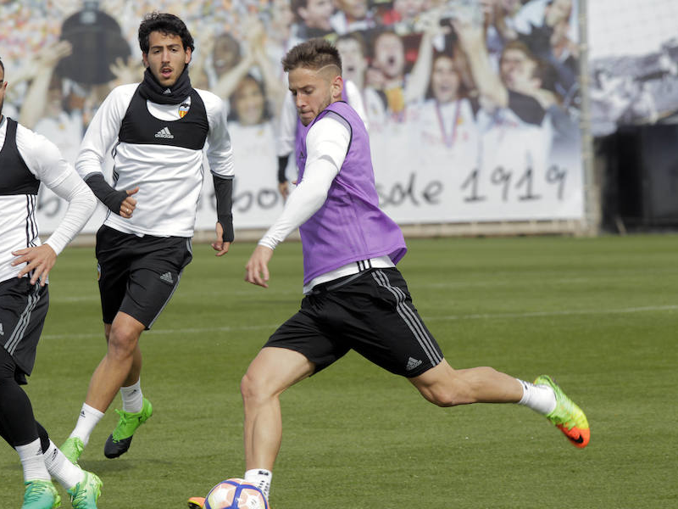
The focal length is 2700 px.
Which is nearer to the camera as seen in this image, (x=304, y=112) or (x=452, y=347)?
(x=304, y=112)

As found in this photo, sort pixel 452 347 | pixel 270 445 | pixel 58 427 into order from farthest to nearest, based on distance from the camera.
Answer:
pixel 452 347
pixel 58 427
pixel 270 445

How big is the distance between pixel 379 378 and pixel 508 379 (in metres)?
6.91

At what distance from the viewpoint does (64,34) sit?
71.2 metres

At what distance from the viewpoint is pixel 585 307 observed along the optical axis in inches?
1160

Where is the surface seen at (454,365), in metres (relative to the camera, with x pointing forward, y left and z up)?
(20.60, -0.88, -0.84)

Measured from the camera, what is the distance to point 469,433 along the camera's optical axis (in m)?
14.9

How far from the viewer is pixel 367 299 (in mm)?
11493

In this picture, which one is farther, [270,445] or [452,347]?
[452,347]

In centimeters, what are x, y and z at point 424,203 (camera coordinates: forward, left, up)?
(7163, -226, 136)

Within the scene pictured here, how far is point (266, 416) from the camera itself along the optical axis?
11.0 meters

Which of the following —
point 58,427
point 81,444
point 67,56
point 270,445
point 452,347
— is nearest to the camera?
point 270,445

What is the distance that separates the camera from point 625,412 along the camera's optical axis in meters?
16.1

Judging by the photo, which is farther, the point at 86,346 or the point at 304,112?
the point at 86,346

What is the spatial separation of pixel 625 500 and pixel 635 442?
8.50 feet

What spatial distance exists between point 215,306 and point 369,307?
19959mm

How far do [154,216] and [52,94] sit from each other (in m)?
56.1

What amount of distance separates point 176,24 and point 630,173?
189 feet

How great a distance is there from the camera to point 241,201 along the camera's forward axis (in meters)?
70.6

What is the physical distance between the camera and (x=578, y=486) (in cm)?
1226

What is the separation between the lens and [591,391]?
1783 cm

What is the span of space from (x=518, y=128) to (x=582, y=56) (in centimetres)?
324

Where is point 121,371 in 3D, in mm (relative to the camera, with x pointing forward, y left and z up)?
(13794, 1111, -595)
